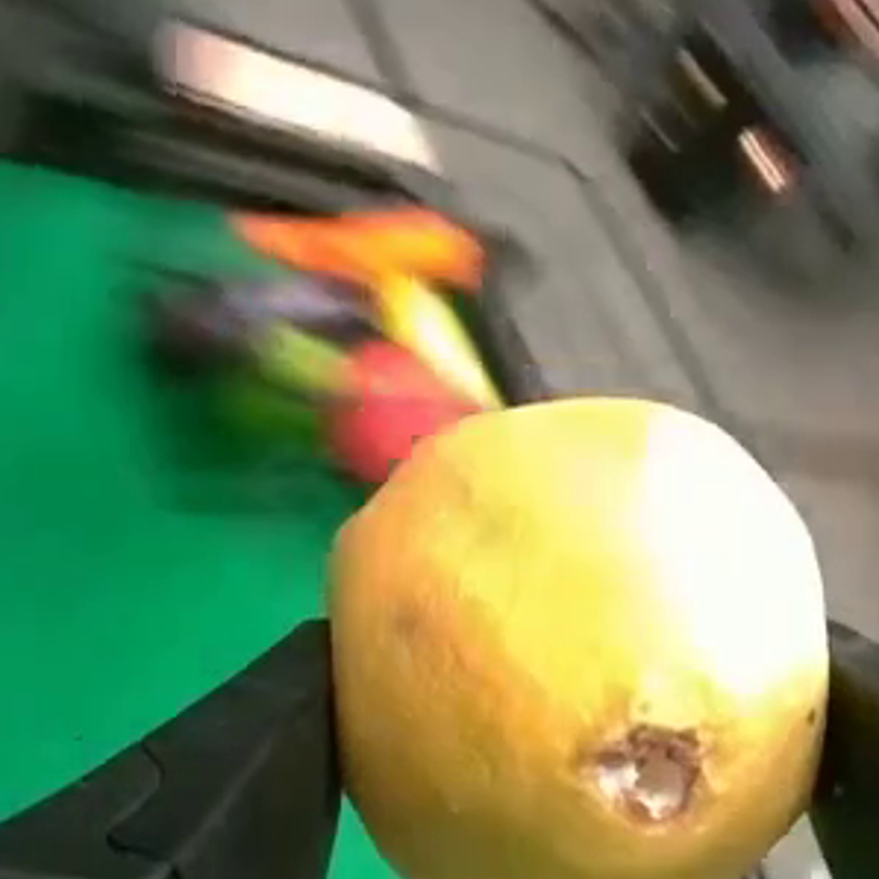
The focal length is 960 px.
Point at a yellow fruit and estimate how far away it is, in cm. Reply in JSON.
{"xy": [580, 595], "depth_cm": 8.3}
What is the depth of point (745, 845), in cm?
8.7
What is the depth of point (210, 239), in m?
0.55
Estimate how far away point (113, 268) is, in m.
0.49
